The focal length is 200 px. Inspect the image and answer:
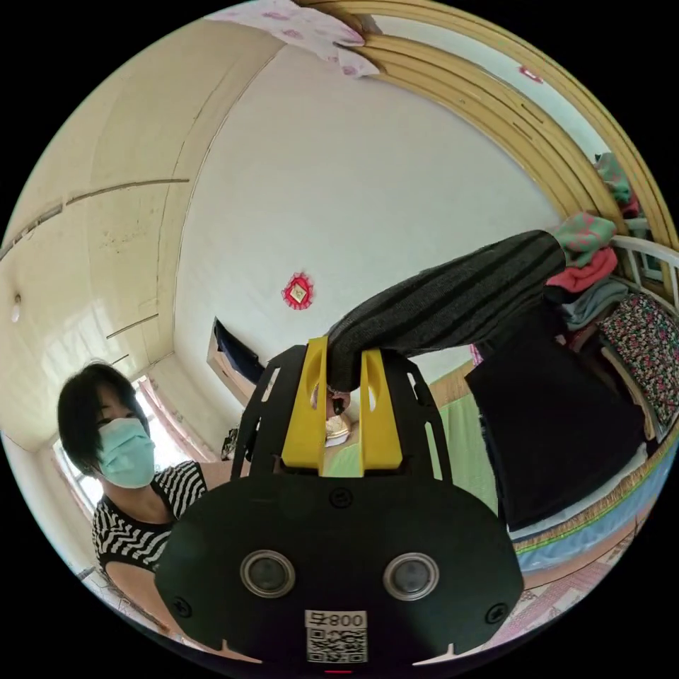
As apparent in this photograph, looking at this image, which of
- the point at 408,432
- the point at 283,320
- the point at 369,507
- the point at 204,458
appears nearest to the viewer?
the point at 369,507

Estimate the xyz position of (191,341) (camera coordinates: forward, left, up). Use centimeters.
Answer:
(247.4, 223.4, 5.3)

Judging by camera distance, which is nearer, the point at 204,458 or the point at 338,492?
the point at 338,492

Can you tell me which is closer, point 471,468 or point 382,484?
point 382,484

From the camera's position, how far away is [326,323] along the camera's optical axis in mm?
1318

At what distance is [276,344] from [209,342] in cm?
123.8

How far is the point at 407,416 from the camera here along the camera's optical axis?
74 mm

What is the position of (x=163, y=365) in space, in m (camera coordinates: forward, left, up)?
(2.876, 3.398, -0.376)

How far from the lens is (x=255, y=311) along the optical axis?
1.54 metres

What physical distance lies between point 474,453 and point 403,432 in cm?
82.2

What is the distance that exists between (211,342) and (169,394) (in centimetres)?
180.0

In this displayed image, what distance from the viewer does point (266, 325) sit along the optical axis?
5.141 feet

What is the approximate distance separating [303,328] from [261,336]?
0.50 meters

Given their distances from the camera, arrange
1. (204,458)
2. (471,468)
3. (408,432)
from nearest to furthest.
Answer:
(408,432), (471,468), (204,458)

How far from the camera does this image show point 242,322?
168.9cm

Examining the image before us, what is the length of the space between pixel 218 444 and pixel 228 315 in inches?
98.08

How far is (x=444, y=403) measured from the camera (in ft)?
3.25

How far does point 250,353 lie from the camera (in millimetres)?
1858

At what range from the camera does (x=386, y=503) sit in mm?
43

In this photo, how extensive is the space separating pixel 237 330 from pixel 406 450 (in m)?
2.00

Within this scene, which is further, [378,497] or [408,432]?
[408,432]

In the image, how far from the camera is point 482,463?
535 mm

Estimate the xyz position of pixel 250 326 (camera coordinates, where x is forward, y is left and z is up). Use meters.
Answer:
(1.653, 0.802, 0.169)
